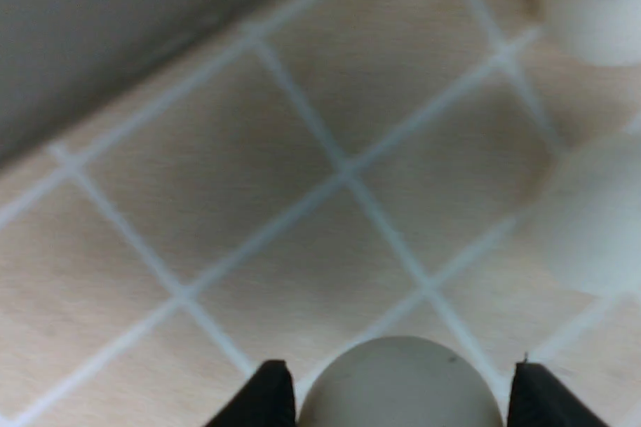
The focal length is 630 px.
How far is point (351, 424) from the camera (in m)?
0.099
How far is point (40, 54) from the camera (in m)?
0.129
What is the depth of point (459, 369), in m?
0.107
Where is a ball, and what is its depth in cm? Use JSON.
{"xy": [399, 421], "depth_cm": 9.8}
